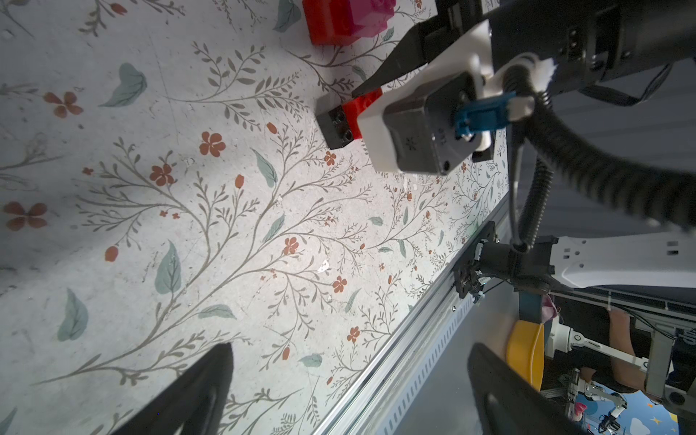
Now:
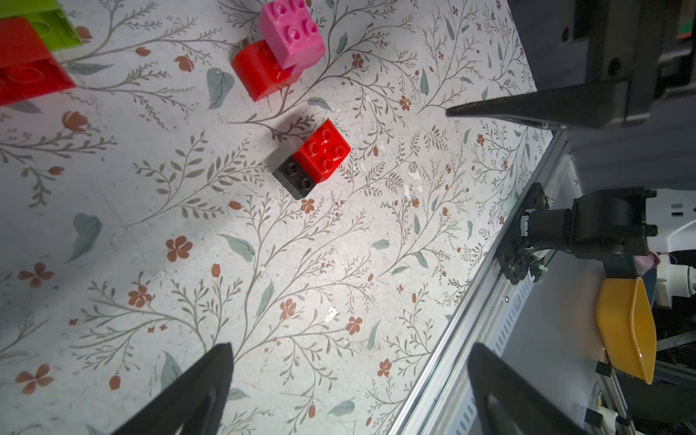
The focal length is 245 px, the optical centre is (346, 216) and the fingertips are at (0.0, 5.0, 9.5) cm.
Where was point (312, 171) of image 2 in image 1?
[354, 127]
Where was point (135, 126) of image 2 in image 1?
[205, 8]
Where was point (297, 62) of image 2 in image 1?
[367, 24]
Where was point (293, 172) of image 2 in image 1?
[339, 121]
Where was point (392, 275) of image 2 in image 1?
[378, 252]
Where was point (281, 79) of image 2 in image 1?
[345, 34]
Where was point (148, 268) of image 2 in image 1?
[178, 150]
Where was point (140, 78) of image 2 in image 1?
out of view
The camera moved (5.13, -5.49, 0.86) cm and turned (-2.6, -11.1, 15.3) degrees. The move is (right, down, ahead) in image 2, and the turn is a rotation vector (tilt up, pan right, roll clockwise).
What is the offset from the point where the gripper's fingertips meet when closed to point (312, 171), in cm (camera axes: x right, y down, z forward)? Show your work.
Match in image 1: (354, 127)
Lens distortion: small
Corrected for the turn = (354, 127) rotated by (2.6, 11.1, -15.3) degrees = (376, 107)
Disparity in x = 376 - 312 = 64 px
Pixels from centre = 376 - 346 = 30 px
Depth = (focal length * move right - pixels from centre * move ahead) / disparity = (245 * 5.13 - 30 * 0.86) / 64 = (1256.85 - 25.8) / 64 = 1231.05 / 64 = 19.2 cm
Right of the camera = (x - centre x) * depth / focal length = (312 - 346) * 19.2 / 245 = -2.7 cm
Down from the camera = (y - centre y) * depth / focal length = (171 - 216) * 19.2 / 245 = -3.5 cm
From the fingertips = (right, down, depth) - fingertips = (-2.7, -3.5, 19.2) - (0.0, 5.0, 9.5) = (-2.7, -8.5, 9.7) cm
Between the fingers? no
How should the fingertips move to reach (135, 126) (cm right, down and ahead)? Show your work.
Match in image 1: (205, 8)
Lens distortion: small, but non-square pixels can throw off triangulation
Depth: about 16.7 cm
Right of the camera: about -14.5 cm
Down from the camera: about -5.8 cm
From the fingertips = (right, down, depth) - fingertips = (-14.5, -5.8, 16.7) - (0.0, 5.0, 9.5) = (-14.5, -10.8, 7.2) cm
Between the fingers? no
